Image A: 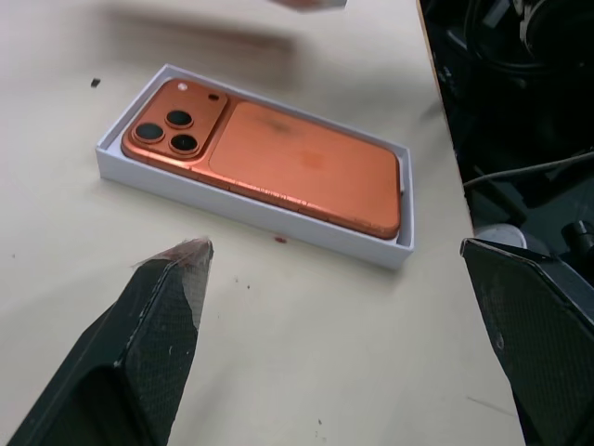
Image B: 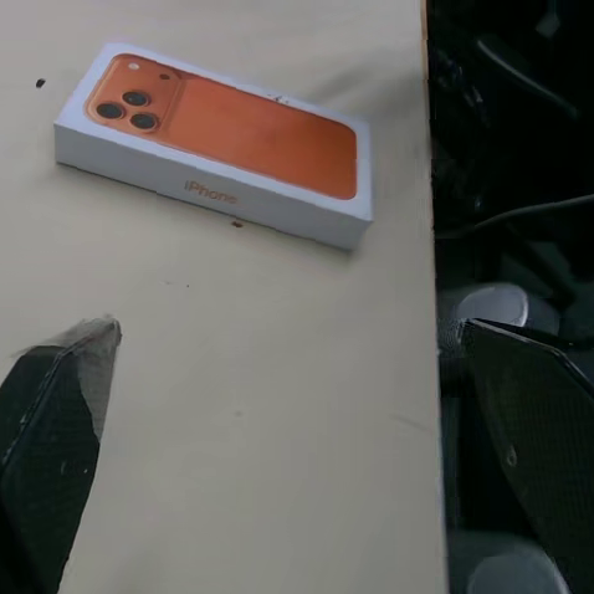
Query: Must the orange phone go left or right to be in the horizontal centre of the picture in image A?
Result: right
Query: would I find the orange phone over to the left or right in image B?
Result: left
